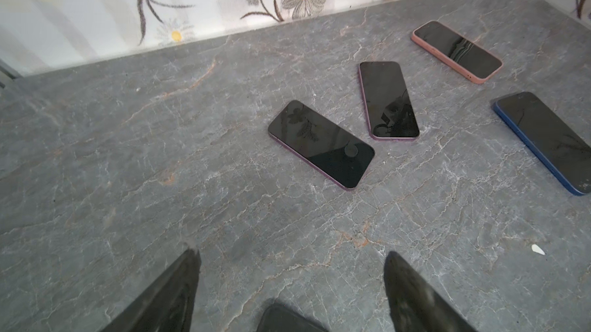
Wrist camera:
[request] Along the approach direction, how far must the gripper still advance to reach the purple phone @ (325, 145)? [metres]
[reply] 0.207 metres.
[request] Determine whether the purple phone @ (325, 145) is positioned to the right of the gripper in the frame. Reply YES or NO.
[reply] YES.
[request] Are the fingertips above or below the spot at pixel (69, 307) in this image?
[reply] Above.
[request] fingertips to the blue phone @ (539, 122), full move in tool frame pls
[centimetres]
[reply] 36.3 centimetres to the right, then 4.2 centimetres down, then 22.9 centimetres forward.
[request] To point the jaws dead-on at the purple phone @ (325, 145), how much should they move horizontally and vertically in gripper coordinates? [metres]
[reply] 0.050 metres to the right, then 0.064 metres down.
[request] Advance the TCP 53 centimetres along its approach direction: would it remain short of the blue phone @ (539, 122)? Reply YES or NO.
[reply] NO.
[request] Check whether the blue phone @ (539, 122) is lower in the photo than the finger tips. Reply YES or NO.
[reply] NO.
